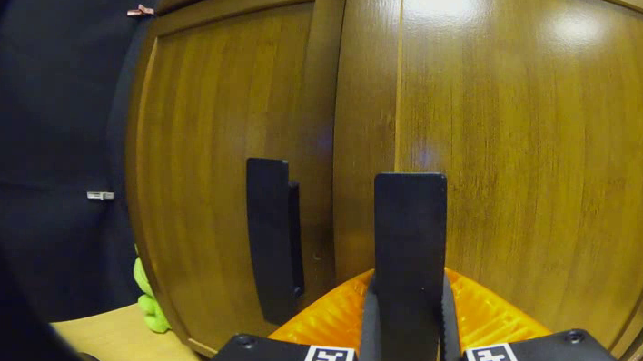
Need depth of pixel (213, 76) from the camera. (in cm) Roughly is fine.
24 centimeters

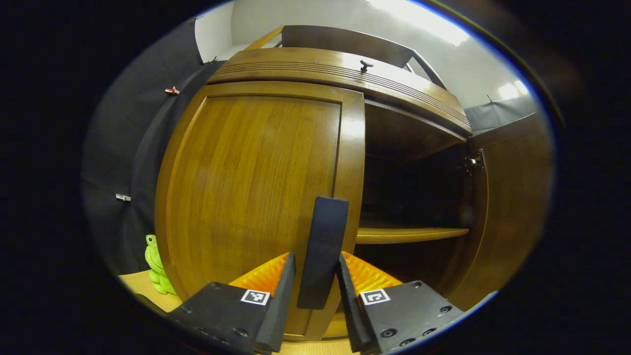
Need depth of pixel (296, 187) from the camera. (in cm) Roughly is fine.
17 centimeters

